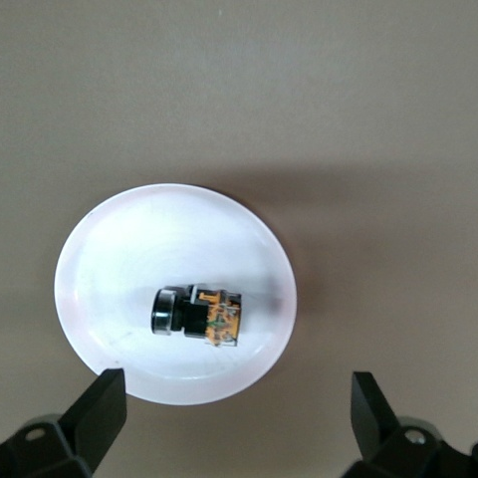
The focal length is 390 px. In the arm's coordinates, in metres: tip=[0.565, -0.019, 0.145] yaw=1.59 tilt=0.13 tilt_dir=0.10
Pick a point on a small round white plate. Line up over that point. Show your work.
Small round white plate: at (115, 259)
Spot straight below the gripper: (249, 270)
Gap right in the image ~ -0.107 m
Gap up in the image ~ 0.011 m
Image right, in the arm's axes = (cos(yaw), sin(yaw)) = (cos(1.59), sin(1.59)) = (-0.019, 1.000)
Image up, in the arm's axes = (-sin(yaw), cos(yaw)) = (-1.000, -0.019)
Move = gap right * image right + gap up * image up = -0.107 * (-0.019, 1.000) + 0.011 * (-1.000, -0.019) = (-0.009, -0.107) m
Target = tip + move = (0.565, -0.019) + (-0.009, -0.107) = (0.556, -0.126) m
Distance to move = sqrt((-0.009)**2 + (-0.107)**2) = 0.107 m
Lined up before the move (within 0.02 m)? 0.107 >= 0.02, so no
